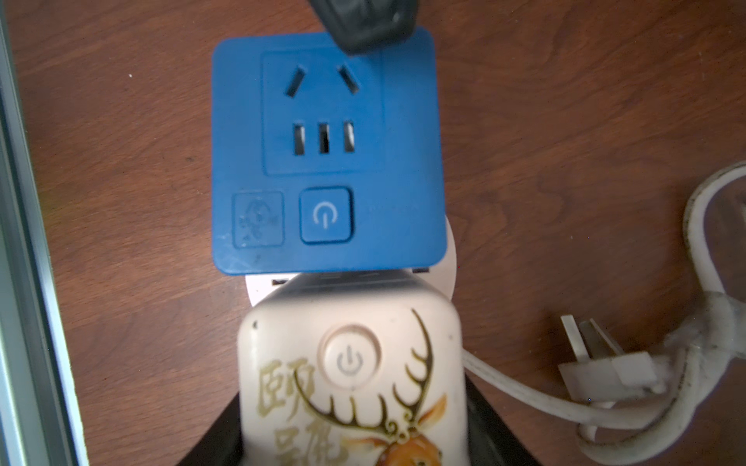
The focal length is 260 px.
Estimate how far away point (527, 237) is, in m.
0.146
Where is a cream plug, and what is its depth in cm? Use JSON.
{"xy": [351, 363], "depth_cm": 5.9}
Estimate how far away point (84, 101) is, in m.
0.155
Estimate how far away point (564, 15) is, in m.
0.150
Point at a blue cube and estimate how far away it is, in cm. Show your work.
Pixel: (327, 149)
Endpoints: (212, 157), (440, 147)
Apparent size = sqrt((440 - 212)**2 + (157 - 147)**2) = 228 px
Real size ~ 6.3 cm
Depth = focal length * real size / apparent size = 260 * 6.3 / 228 = 7.2 cm
